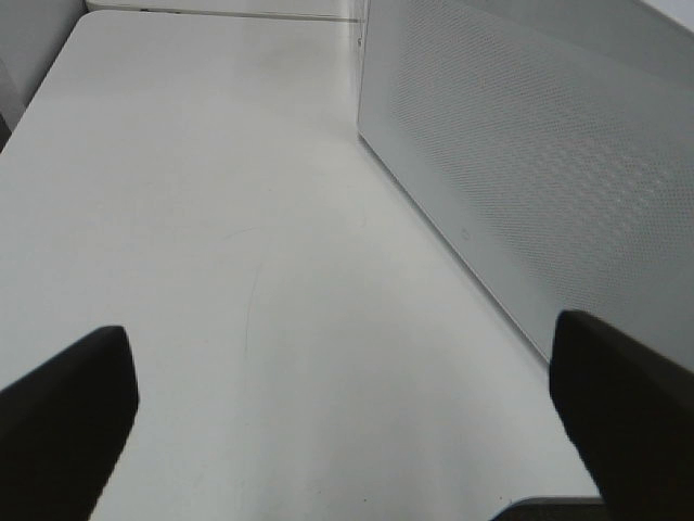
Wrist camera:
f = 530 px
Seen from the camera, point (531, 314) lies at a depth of 393 mm.
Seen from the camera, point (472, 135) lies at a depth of 382 mm.
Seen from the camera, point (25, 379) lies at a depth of 94 mm.
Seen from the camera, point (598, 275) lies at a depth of 315 mm.
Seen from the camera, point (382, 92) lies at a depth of 481 mm.
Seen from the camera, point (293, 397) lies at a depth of 361 mm.
